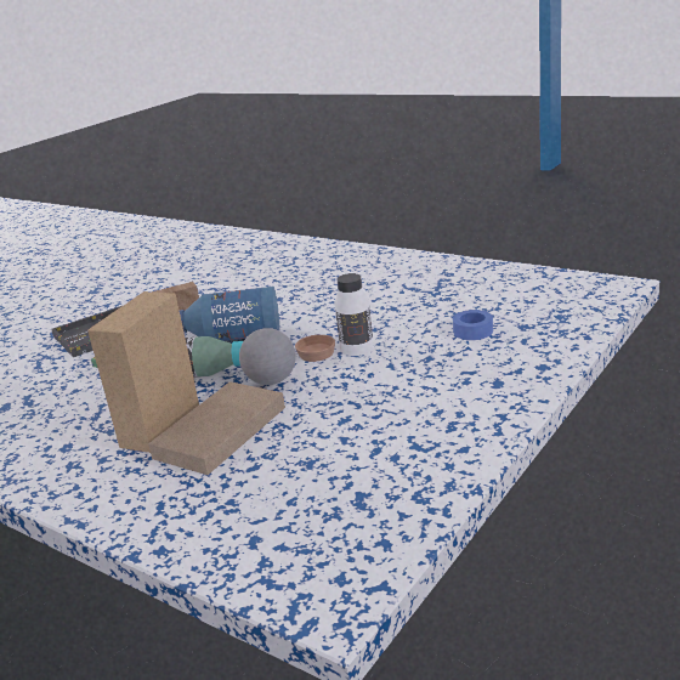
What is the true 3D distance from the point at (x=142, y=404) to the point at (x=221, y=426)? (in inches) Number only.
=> 3.3
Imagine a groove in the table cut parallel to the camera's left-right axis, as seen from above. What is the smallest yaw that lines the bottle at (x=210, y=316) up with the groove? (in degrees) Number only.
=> 2
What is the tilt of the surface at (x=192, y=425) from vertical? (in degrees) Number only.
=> 90
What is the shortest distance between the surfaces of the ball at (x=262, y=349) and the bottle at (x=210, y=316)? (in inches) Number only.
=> 2.8
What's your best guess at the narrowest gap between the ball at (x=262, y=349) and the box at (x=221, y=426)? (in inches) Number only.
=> 0.6
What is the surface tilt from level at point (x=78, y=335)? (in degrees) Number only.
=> 1
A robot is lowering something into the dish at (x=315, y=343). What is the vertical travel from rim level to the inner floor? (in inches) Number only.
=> 0.4
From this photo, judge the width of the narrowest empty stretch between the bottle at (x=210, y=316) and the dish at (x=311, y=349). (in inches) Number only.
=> 1.6
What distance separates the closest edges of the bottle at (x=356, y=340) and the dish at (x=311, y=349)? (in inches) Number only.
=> 0.2
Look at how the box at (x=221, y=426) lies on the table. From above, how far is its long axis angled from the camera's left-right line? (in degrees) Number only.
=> 59
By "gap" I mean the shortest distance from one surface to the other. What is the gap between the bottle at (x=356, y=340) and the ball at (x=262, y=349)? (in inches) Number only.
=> 2.7
